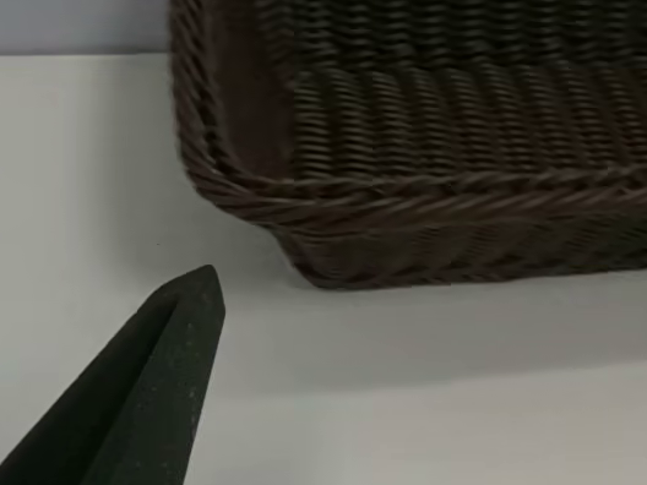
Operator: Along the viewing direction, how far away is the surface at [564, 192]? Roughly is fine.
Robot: 0.26 m
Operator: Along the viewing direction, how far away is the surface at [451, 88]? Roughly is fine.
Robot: 0.42 m
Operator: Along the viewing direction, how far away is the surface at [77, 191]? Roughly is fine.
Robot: 0.40 m
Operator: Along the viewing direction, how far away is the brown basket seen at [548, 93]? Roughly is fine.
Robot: 0.41 m
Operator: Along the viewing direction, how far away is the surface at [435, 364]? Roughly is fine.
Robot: 0.33 m
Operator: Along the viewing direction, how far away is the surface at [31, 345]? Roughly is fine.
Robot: 0.35 m
